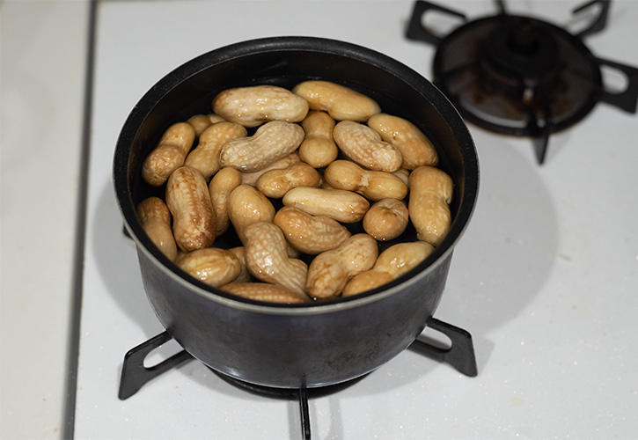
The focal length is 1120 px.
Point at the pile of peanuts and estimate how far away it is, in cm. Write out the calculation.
Position in the image: (301, 189)
Edges: (145, 200), (451, 194)
Size in the image = sqrt((451 - 145)**2 + (200 - 194)**2) = 306 px
Real size ~ 14.3 cm
Depth = focal length * real size / size in the image = 1120 * 14.3 / 306 = 52.3 cm
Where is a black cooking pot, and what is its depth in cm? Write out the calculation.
Position in the image: (275, 325)
Edges: (293, 37), (293, 385)
Size in the image = 385 - 37 = 348 px
Real size ~ 15.6 cm
Depth = focal length * real size / size in the image = 1120 * 15.6 / 348 = 50.2 cm
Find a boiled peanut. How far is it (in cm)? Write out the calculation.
Position in the image: (260, 105)
Edges: (213, 104), (307, 106)
Size in the image = sqrt((307 - 213)**2 + (106 - 104)**2) = 94 px
Real size ~ 4.6 cm
Depth = focal length * real size / size in the image = 1120 * 4.6 / 94 = 54.8 cm
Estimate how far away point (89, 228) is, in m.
0.612
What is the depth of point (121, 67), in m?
0.684
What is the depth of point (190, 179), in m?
0.517
